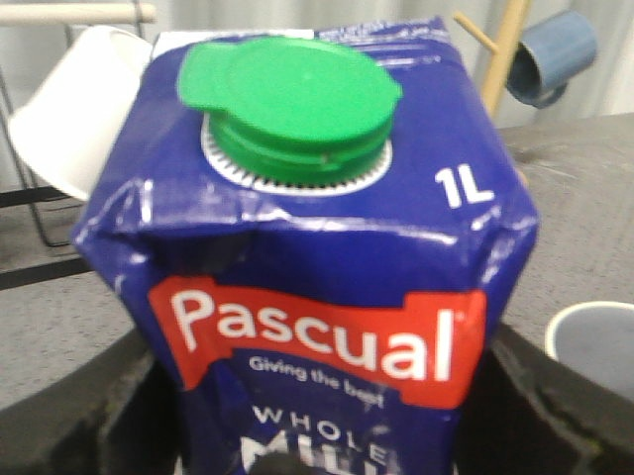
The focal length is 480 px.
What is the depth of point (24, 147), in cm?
30.4
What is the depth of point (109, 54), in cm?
28.9
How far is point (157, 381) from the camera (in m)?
0.08
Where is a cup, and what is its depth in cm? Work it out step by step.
Location: (62, 134)
Opposite edges: (40, 175), (111, 27)
Apparent size = sqrt((111 - 40)^2 + (175 - 27)^2) = 164 px
Real size ≈ 10.1 cm
Depth = focal length * real size / apparent size = 480 * 10.1 / 164 = 29.6 cm
